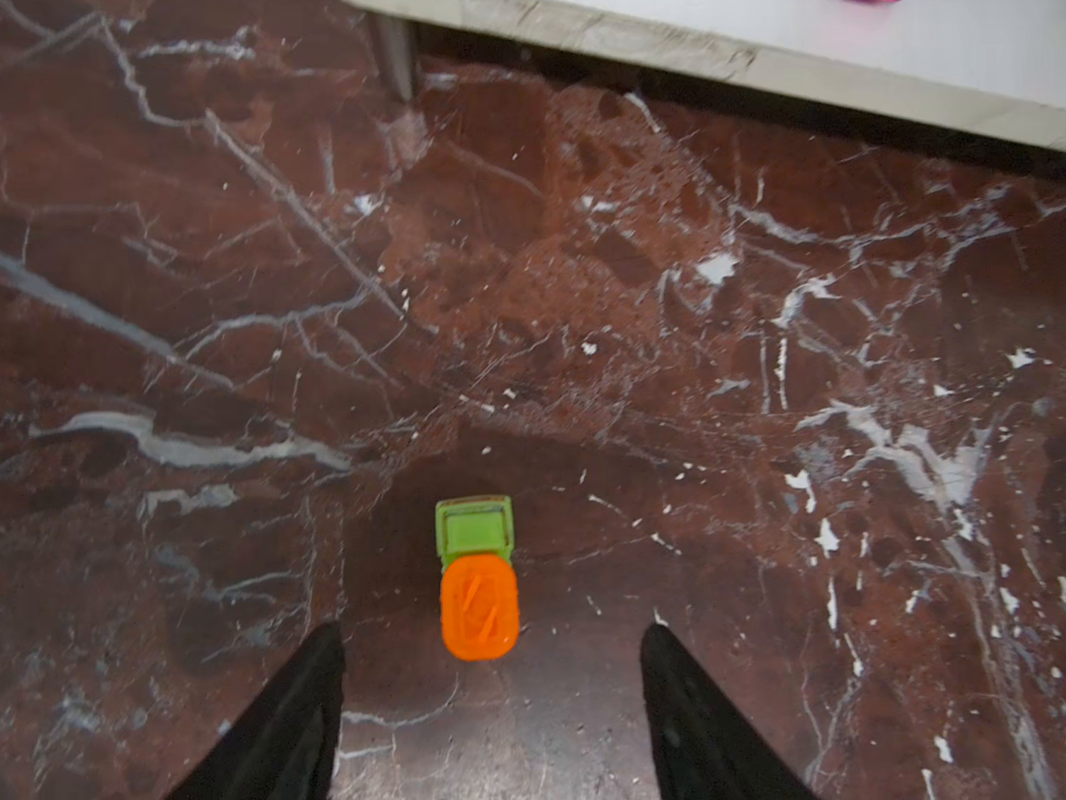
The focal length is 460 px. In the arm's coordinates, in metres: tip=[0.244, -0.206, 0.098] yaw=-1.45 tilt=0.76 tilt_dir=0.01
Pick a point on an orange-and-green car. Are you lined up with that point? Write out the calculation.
Orange-and-green car: at (477, 586)
Going straight down, the gripper lands at: (475, 614)
Error right in the image ≈ 0.001 m
Error up in the image ≈ 0.008 m
Image right, in the arm's axes = (cos(yaw), sin(yaw)) = (cos(-1.45), sin(-1.45)) = (0.121, -0.993)
Image up, in the arm's axes = (-sin(yaw), cos(yaw)) = (0.993, 0.121)
Move = error right × image right + error up × image up = 0.001 × (0.121, -0.993) + 0.008 × (0.993, 0.121) = (0.008, 0.000) m
Target = tip + move = (0.244, -0.206) + (0.008, 0.000) = (0.252, -0.206) m
Length of the move = √(0.008² + 0.000²) = 0.008 m
Lined up (within 0.02 m)? 0.008 < 0.02, so yes
